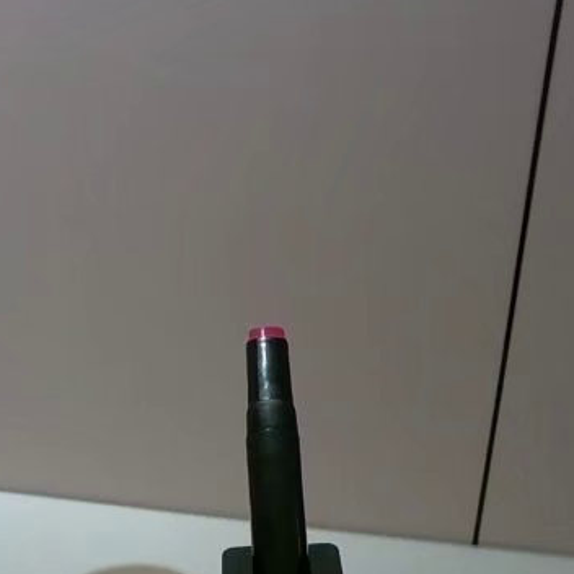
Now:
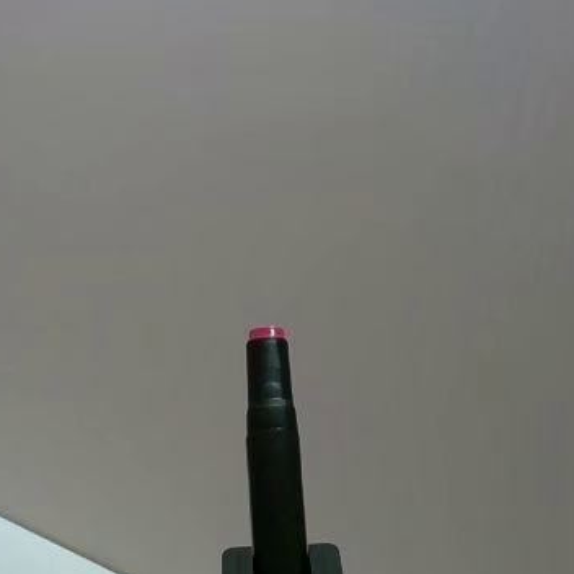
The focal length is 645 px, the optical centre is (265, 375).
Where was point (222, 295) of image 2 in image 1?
[28, 243]
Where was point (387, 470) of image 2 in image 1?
[208, 351]
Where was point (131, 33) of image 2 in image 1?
out of view
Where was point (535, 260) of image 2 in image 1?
[269, 156]
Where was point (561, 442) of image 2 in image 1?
[327, 295]
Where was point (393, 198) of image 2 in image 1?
[143, 127]
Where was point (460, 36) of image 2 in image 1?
out of view
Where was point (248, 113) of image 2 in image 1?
out of view
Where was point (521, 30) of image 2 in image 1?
out of view
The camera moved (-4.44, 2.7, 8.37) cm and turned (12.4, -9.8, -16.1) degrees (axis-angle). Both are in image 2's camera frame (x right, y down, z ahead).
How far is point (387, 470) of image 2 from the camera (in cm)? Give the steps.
Match in image 1: (208, 351)
Lens distortion: small
Corrected for the turn = (208, 351) rotated by (-12.4, 9.8, 16.1) degrees = (307, 491)
Shift in x = 307 - 387 = -80 px
Pixels from centre = 307 - 265 = 42 px
Depth = (focal length * move right - pixels from centre * move ahead) / shift = (645 * (-4.44) - 42 * 8.37) / (-80) = (-2863.8 - 351.54) / (-80) = -3215.34 / (-80) = 40.2 cm
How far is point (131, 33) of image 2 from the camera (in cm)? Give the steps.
Match in image 1: out of view, so can't triangulate
Depth by eye ≈ 42.4 cm
